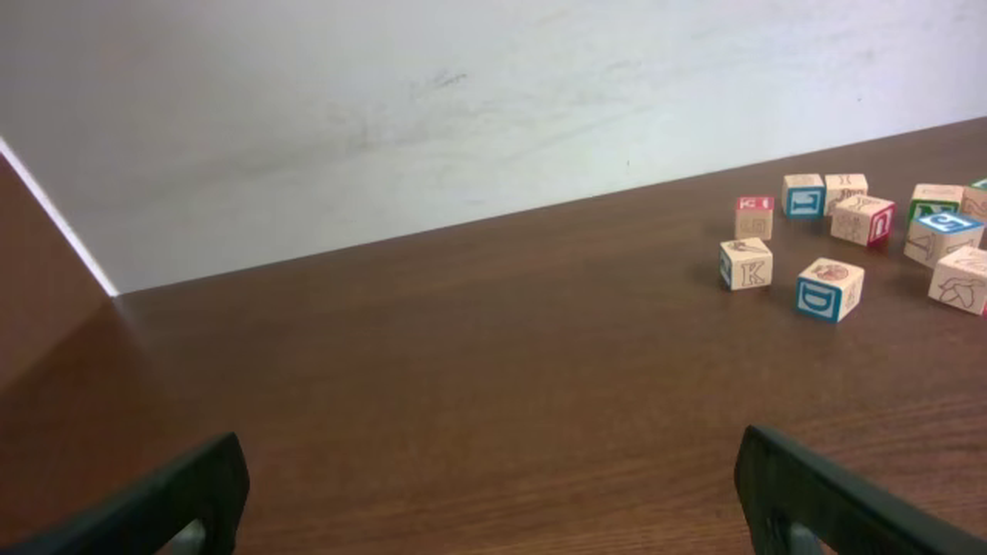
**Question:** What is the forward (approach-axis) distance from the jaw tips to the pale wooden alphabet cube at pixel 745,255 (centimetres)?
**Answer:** About 28.7 cm

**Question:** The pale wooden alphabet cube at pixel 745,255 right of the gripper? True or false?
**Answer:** True

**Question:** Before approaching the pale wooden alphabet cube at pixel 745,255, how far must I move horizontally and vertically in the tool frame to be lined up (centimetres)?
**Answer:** Right by 19.6 cm, down by 8.3 cm

